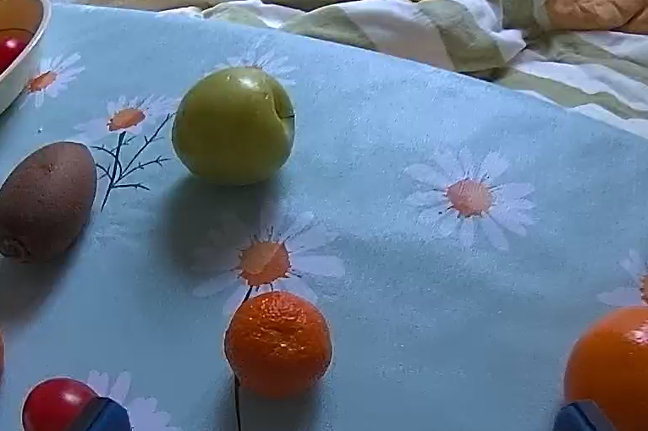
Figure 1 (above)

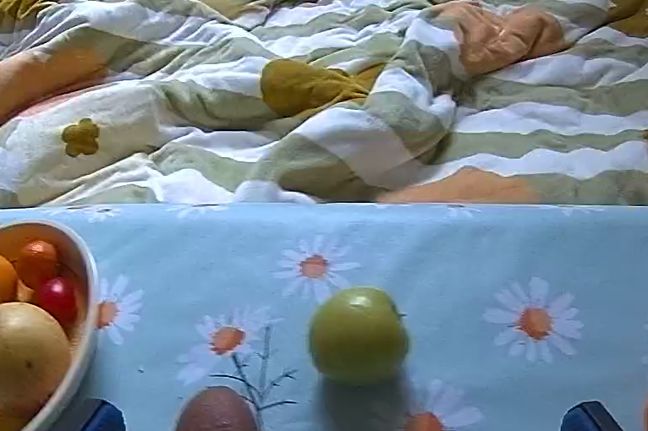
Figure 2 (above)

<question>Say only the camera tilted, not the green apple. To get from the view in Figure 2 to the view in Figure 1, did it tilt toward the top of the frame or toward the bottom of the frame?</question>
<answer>toward the bottom of the frame</answer>
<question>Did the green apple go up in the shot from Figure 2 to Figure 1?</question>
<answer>yes</answer>
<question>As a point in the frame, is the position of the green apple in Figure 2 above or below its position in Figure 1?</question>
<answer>below</answer>
